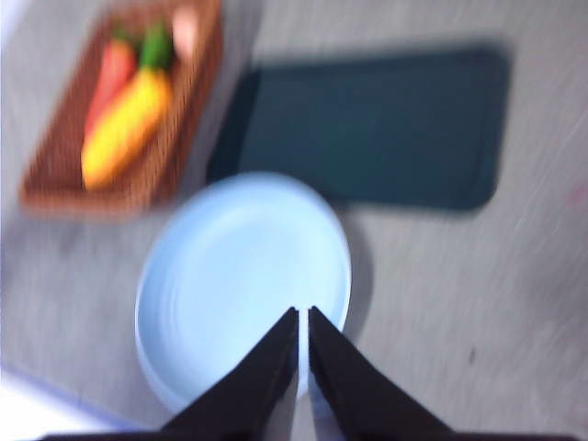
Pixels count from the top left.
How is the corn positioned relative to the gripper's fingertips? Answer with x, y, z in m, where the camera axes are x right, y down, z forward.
(-0.191, -0.131, 0.327)
